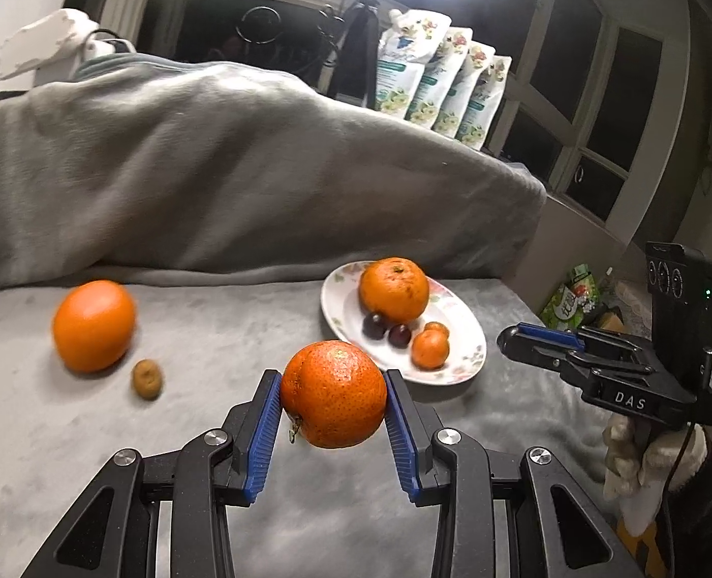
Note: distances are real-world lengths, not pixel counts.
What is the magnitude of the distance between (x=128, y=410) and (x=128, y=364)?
4.1 cm

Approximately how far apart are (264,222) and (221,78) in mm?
146

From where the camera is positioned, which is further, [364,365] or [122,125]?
[122,125]

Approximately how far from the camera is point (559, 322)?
72.7cm

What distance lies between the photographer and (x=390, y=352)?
0.296 meters

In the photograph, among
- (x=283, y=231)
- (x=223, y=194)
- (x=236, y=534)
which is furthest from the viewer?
(x=283, y=231)

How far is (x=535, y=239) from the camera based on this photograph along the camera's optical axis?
21.51 inches

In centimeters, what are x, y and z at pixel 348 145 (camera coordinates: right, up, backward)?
(-0.5, 13.6, -27.4)

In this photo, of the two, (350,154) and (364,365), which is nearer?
(364,365)

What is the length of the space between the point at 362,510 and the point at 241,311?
201 millimetres

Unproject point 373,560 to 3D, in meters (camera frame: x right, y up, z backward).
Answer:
(0.015, -0.164, -0.137)

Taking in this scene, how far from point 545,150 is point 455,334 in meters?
1.782

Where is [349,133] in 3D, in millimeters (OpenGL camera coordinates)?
(-4, 146, -269)

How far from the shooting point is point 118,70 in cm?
14.5

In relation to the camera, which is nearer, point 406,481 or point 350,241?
point 406,481

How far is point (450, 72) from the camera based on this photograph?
0.426 meters

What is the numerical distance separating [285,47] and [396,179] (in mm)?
867

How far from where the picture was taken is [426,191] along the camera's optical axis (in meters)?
0.354

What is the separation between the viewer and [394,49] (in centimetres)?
41.6

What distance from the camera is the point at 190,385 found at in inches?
7.89

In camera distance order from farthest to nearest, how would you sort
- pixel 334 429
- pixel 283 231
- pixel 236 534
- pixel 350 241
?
pixel 350 241 → pixel 283 231 → pixel 236 534 → pixel 334 429

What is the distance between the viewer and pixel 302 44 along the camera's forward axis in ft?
2.615

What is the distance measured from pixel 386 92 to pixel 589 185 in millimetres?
1850
